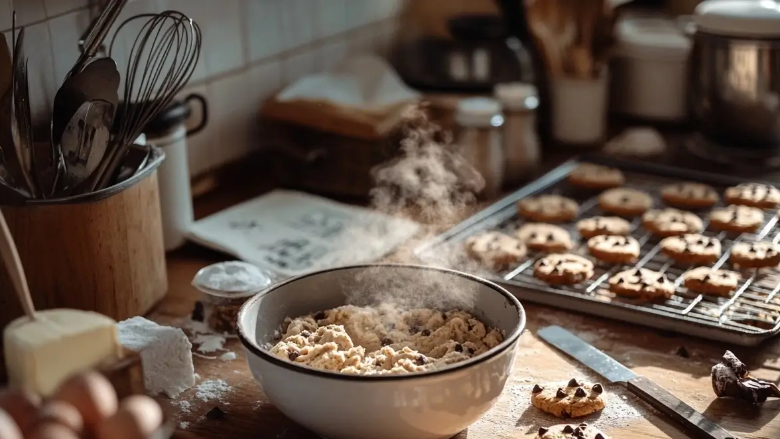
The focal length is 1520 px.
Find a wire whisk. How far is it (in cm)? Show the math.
Pixel: (150, 78)
Edge pixels: (98, 189), (180, 12)
Size in pixels = sqrt((180 - 98)^2 + (189 - 12)^2) = 195 px
True size ≈ 19.8 cm
Distance from the camera = focal length * true size / size in pixels = 1520 * 19.8 / 195 = 154.3 cm
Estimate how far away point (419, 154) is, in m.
1.868
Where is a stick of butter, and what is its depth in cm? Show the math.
Pixel: (57, 347)
Edge pixels: (6, 360), (117, 330)
Size in pixels = sqrt((117 - 6)^2 + (360 - 330)^2) = 115 px
True size ≈ 8.6 cm
Distance from the camera = focal length * true size / size in pixels = 1520 * 8.6 / 115 = 113.7 cm
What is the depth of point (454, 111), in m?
1.903
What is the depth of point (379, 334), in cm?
135.8
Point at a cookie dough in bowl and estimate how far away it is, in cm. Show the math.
Pixel: (383, 352)
Edge pixels: (246, 352), (513, 352)
Size in pixels = 513 - 246 = 267 px
True size ≈ 22.9 cm
Distance from the camera = focal length * true size / size in pixels = 1520 * 22.9 / 267 = 130.4 cm
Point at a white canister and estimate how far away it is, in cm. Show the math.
Pixel: (176, 167)
Edge pixels: (174, 249), (178, 101)
Size in pixels = sqrt((178 - 174)^2 + (249 - 101)^2) = 148 px
True size ≈ 16.2 cm
Distance from the camera = focal length * true size / size in pixels = 1520 * 16.2 / 148 = 166.4 cm
